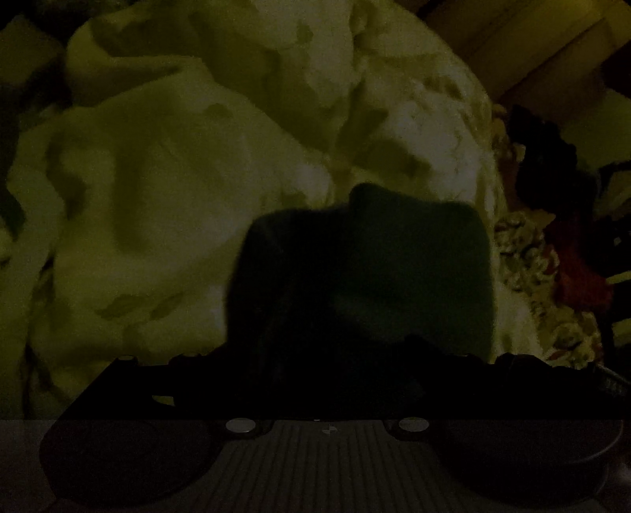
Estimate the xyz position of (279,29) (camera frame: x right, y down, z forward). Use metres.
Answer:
(-0.045, -0.208, 0.188)

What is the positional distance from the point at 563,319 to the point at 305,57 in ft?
1.904

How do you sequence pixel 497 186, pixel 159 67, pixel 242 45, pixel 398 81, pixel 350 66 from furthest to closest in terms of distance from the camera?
pixel 497 186 → pixel 398 81 → pixel 350 66 → pixel 242 45 → pixel 159 67

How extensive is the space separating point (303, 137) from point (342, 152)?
1.66 inches

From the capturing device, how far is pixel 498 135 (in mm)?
499

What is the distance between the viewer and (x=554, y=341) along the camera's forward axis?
413 millimetres

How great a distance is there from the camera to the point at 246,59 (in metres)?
0.186

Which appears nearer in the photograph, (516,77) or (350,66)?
(350,66)

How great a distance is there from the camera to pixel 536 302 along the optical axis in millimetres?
462

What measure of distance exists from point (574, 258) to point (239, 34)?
0.734 m

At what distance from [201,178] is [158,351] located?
9.5cm

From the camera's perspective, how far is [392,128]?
26.0cm

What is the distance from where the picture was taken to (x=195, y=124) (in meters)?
0.141

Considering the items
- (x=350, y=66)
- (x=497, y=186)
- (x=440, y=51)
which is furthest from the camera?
(x=497, y=186)

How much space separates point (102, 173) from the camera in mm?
121

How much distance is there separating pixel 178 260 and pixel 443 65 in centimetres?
50.6

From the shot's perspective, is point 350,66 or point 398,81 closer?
point 350,66

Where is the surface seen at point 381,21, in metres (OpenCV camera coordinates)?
(0.083, -0.415, 0.356)

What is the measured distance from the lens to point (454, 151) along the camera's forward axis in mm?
322

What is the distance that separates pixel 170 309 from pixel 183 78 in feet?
0.450

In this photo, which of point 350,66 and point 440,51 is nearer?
point 350,66

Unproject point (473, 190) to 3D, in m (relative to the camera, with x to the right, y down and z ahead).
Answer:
(0.194, -0.109, 0.358)

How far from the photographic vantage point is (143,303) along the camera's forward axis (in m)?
0.125
